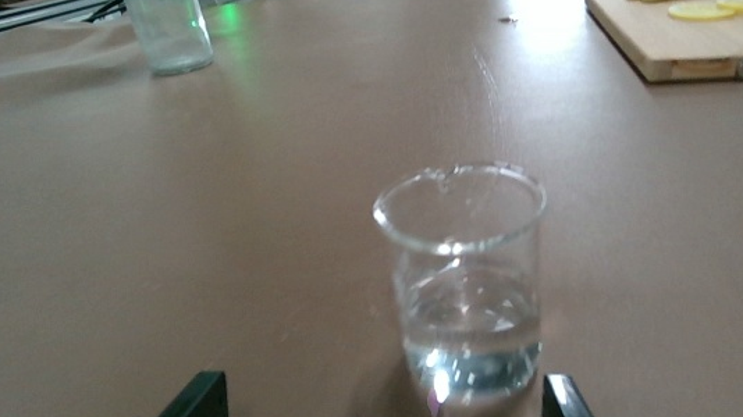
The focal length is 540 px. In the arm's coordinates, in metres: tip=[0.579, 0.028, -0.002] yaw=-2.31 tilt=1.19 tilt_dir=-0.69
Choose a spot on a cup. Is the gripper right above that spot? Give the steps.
Cup: at (459, 225)
Where the gripper would land: (393, 399)
Gap right in the picture ~ 0.027 m
Gap up in the picture ~ 0.098 m
Picture right, in the arm's axes = (cos(yaw), sin(yaw)) = (cos(-2.31), sin(-2.31)) = (-0.674, -0.739)
Picture up, in the arm's axes = (-sin(yaw), cos(yaw)) = (0.739, -0.674)
Move = gap right * picture right + gap up * picture up = 0.027 * (-0.674, -0.739) + 0.098 * (0.739, -0.674) = (0.054, -0.086) m
Goal = tip + move = (0.579, 0.028) + (0.054, -0.086) = (0.633, -0.058) m
Distance to move = sqrt(0.054**2 + (-0.086)**2) = 0.102 m
Lined up (within 0.02 m)? 0.102 >= 0.02, so no
